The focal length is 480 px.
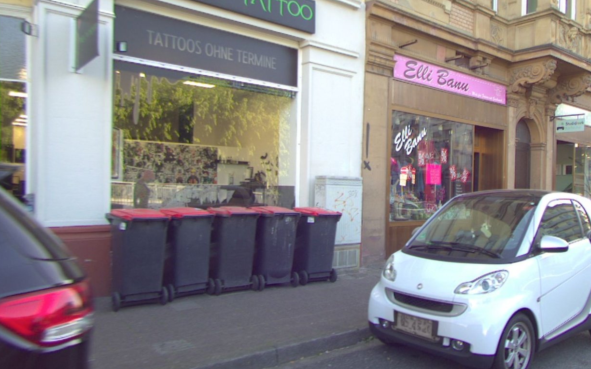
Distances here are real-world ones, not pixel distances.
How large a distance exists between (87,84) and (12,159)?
4.24 meters

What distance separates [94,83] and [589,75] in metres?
13.6

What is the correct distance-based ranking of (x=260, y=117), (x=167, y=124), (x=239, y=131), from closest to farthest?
(x=260, y=117), (x=239, y=131), (x=167, y=124)

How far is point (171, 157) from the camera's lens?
980cm

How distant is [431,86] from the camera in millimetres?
9278

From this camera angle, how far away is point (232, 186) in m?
10.6

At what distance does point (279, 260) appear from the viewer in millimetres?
6464

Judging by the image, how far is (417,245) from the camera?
4.64m

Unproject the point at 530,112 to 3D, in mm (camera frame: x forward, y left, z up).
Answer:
(11563, -5901, 1743)

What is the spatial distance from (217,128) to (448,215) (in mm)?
8297

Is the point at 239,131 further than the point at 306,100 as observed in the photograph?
Yes

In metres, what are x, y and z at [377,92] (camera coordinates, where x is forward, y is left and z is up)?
(8.48, -1.47, 1.59)

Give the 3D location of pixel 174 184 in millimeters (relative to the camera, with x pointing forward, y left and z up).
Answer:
(9865, 2394, 3)

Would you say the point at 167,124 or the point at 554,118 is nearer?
the point at 554,118

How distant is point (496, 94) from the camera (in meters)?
10.6

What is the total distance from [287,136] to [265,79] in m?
1.04

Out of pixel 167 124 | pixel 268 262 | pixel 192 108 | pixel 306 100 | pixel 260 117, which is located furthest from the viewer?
pixel 167 124

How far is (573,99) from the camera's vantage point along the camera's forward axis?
12727 millimetres

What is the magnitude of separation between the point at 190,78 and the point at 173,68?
308 mm

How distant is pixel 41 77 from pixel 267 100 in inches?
201

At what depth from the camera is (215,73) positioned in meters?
7.03

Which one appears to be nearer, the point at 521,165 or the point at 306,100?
the point at 306,100

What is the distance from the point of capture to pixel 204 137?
39.9 ft
